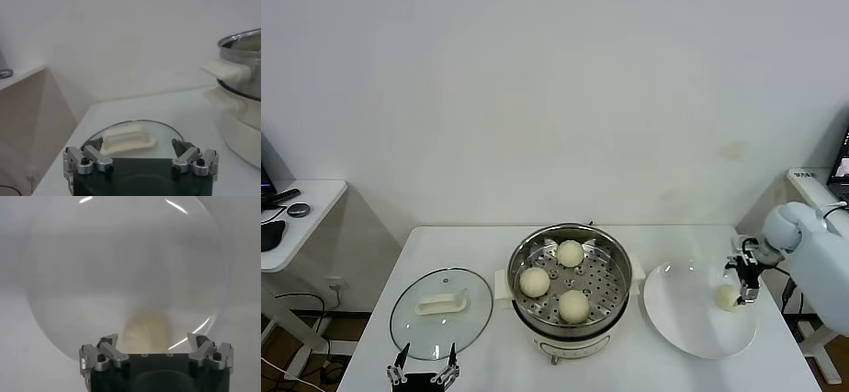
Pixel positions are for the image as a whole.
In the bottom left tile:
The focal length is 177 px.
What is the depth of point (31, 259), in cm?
25.7
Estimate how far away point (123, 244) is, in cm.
28.1
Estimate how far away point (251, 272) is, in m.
0.31
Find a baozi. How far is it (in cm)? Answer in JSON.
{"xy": [146, 332], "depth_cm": 29.3}
